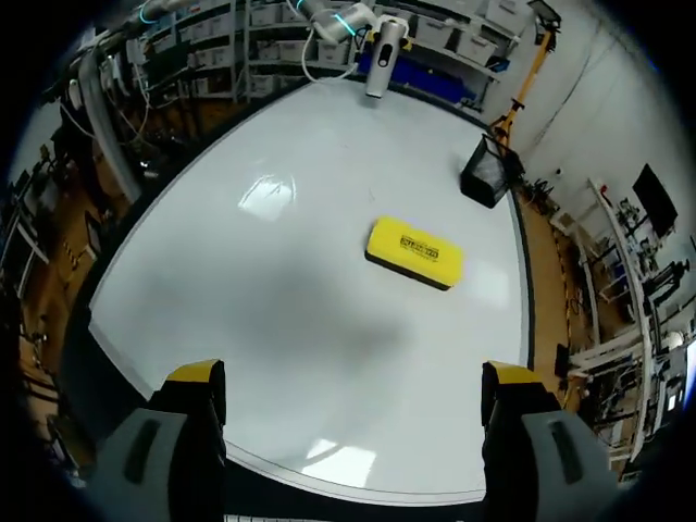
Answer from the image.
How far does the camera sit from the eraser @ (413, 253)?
The camera is 23.6 centimeters from the eraser @ (413, 253).
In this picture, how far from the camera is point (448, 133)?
Looks like 47.3 centimeters.
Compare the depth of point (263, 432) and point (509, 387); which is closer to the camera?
Point (509, 387) is nearer the lens.
